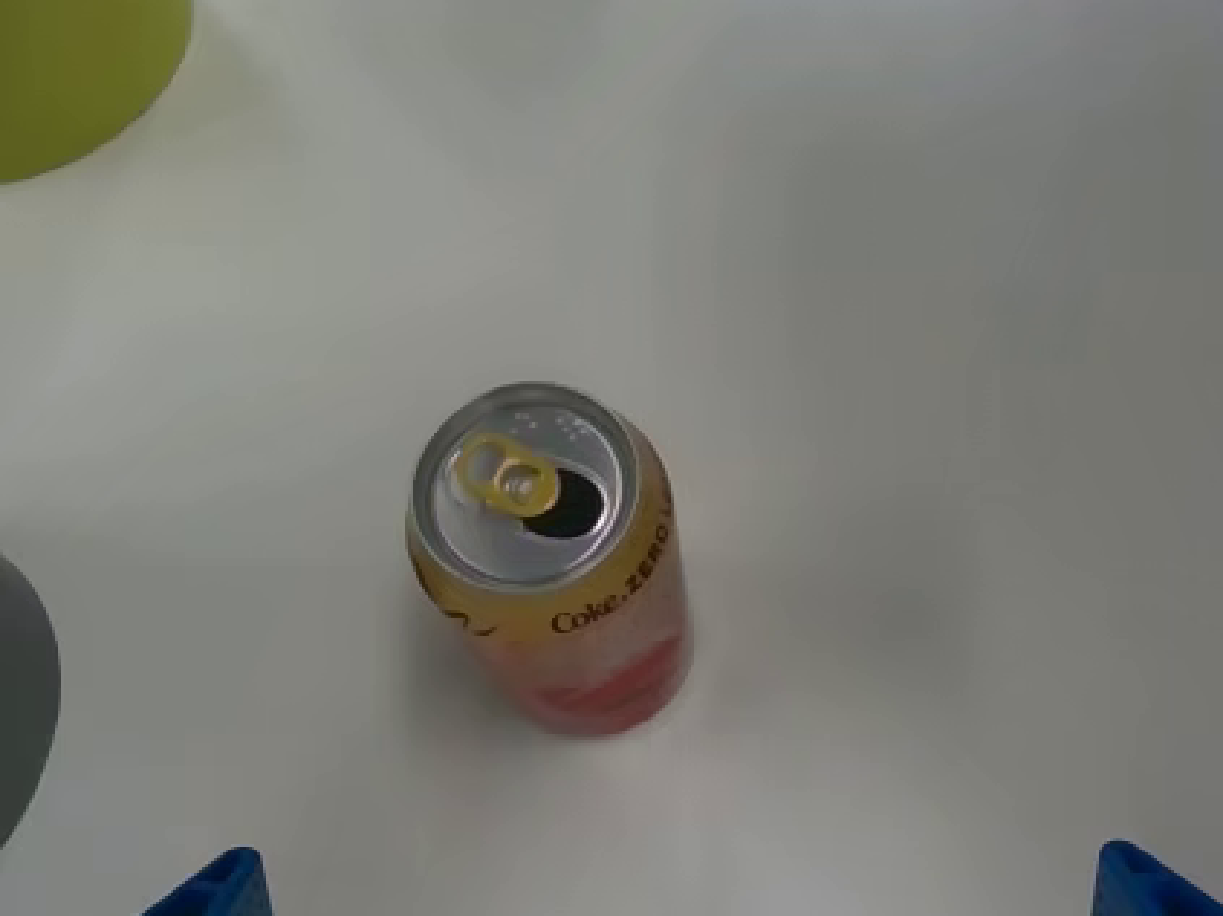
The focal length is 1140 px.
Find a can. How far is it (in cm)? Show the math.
Position in the image: (562, 544)
Endpoints: (421, 578), (676, 542)
Span in pixels = sqrt((676 - 421)^2 + (578 - 542)^2) = 258 px
True span ≈ 6.2 cm
Distance from the camera = focal length * true span / span in pixels = 1140 * 6.2 / 258 = 27.4 cm
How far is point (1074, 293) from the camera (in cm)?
41.8
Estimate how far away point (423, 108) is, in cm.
47.6
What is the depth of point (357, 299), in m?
0.439
